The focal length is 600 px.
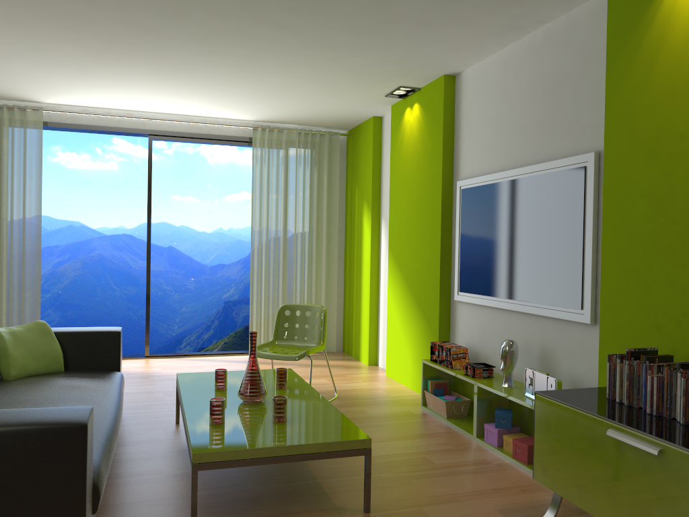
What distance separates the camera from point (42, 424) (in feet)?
6.45

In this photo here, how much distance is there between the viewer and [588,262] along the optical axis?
3.26m

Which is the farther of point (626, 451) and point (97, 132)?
point (97, 132)

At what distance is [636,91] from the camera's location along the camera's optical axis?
286 centimetres

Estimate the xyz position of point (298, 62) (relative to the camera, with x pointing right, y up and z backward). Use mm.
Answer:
(-350, 1488, -4526)

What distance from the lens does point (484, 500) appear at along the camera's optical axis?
9.63 ft

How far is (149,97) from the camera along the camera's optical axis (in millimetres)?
5697

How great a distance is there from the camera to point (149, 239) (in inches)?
256

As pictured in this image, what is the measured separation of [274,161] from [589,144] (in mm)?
4068

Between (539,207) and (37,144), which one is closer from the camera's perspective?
(539,207)

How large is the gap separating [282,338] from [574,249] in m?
2.55

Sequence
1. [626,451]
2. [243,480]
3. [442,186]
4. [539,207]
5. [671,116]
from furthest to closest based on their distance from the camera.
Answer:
1. [442,186]
2. [539,207]
3. [243,480]
4. [671,116]
5. [626,451]

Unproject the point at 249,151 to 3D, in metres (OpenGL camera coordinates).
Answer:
(-2.04, 2.30, -12.78)

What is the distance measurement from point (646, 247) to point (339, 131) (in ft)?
15.7

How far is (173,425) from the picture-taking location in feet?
13.4

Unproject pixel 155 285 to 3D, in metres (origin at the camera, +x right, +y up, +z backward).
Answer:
(-3.93, -0.55, -12.41)

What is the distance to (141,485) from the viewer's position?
304cm

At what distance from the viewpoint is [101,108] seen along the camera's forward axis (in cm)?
618

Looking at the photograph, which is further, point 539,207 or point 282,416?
point 539,207

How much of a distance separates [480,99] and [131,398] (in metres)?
3.57

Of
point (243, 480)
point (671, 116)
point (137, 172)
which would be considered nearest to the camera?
point (671, 116)

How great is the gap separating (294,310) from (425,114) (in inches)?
78.8

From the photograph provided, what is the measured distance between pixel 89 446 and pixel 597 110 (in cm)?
295
